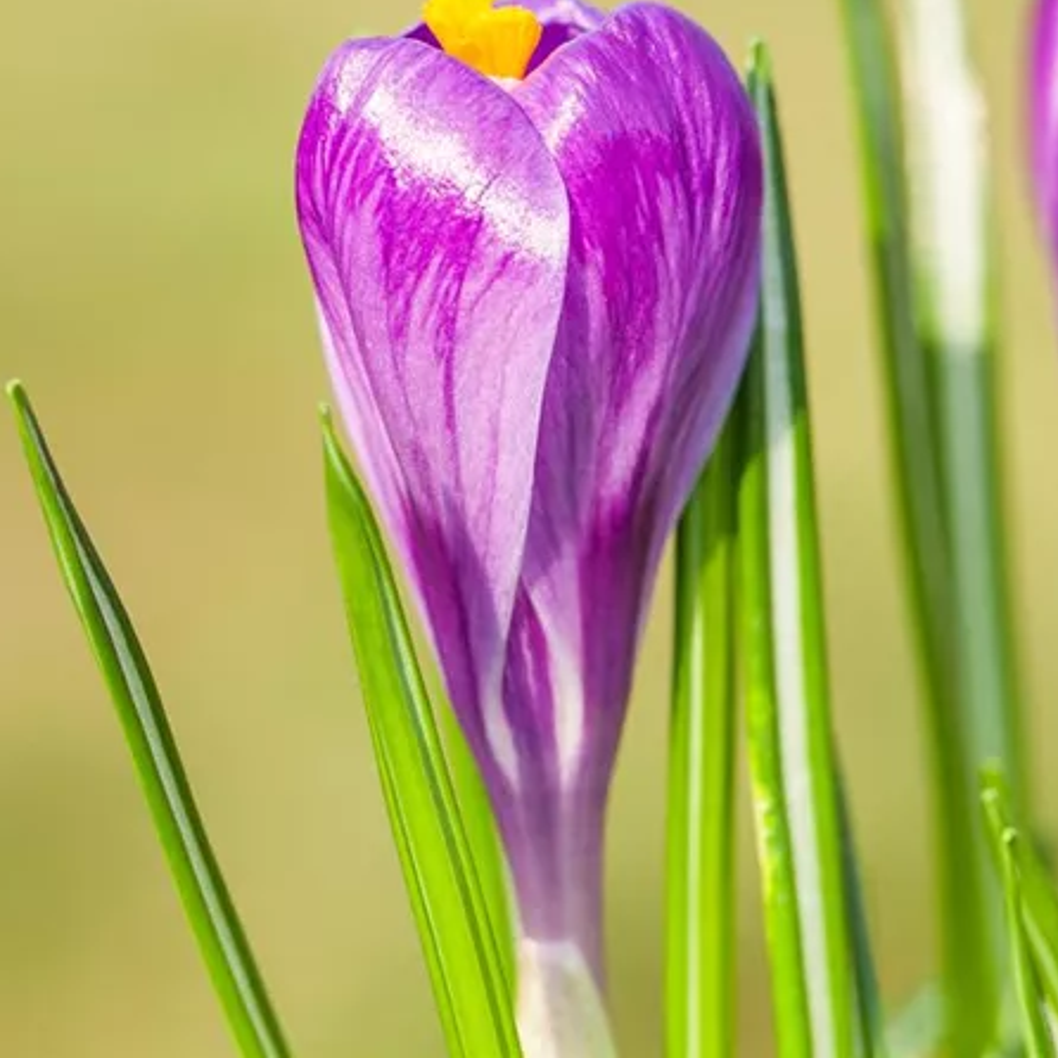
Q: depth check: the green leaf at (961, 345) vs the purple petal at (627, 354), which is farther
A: the green leaf
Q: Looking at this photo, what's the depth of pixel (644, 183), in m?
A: about 0.170 m
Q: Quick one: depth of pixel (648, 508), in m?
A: about 0.180 m
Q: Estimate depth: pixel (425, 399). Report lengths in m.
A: about 0.174 m
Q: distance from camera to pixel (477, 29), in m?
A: about 0.173 m
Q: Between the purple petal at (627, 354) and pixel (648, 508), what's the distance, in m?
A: about 0.011 m
